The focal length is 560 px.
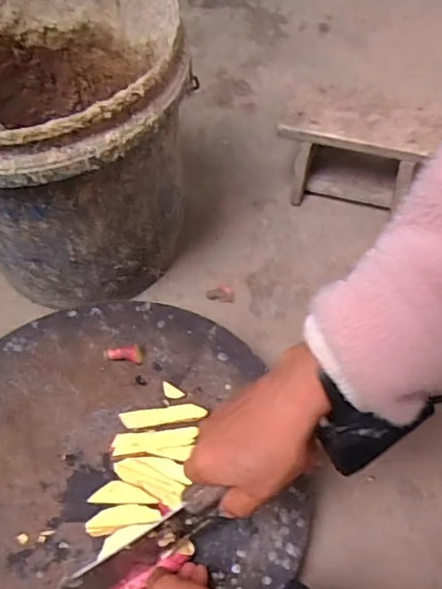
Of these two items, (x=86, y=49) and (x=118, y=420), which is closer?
(x=118, y=420)

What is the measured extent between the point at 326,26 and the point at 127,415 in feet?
2.382

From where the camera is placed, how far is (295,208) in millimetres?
709

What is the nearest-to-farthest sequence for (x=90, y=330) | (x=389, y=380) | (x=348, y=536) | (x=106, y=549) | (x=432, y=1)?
(x=389, y=380) → (x=106, y=549) → (x=348, y=536) → (x=90, y=330) → (x=432, y=1)

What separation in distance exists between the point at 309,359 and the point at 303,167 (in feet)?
1.316

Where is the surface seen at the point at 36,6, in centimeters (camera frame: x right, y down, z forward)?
(-18.2, -28.0, 57.1)

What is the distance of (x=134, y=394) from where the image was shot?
1.739ft

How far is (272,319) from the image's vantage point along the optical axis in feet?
2.011

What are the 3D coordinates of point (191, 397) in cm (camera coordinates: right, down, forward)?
(-2.8, 10.0, 52.8)

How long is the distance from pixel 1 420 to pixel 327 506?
31.8 cm

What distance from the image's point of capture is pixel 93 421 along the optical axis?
0.515 metres

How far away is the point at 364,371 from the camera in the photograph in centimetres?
30.1

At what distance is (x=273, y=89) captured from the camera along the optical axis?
2.725ft

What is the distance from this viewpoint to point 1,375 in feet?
1.768

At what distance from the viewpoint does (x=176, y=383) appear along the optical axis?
0.537 m

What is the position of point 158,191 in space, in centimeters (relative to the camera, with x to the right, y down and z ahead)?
(-5.9, -9.6, 53.9)

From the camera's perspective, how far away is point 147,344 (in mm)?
559

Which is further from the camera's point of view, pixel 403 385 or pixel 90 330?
pixel 90 330

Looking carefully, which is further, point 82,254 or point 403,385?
point 82,254

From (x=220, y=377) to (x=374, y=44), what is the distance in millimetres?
617

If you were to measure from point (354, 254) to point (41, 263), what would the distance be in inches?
13.47

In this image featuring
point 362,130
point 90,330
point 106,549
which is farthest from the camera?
point 362,130

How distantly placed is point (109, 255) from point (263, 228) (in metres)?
0.227
